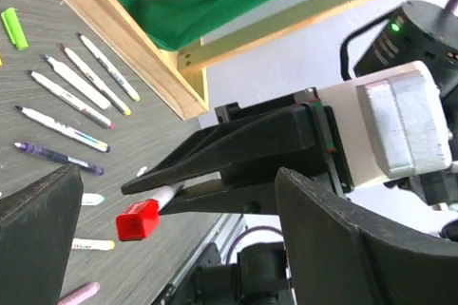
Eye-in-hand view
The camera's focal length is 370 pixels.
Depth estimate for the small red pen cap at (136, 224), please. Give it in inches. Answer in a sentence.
The range from the camera to the small red pen cap at (136, 224) is 6.5 inches.
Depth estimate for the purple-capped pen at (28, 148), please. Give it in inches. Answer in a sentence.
The range from the camera to the purple-capped pen at (28, 148) is 13.7 inches.
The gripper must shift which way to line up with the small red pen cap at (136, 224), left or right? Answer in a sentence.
Aligning the TCP with the small red pen cap at (136, 224) requires a shift to the left.
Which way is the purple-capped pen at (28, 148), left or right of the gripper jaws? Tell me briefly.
The purple-capped pen at (28, 148) lies to the gripper's left.
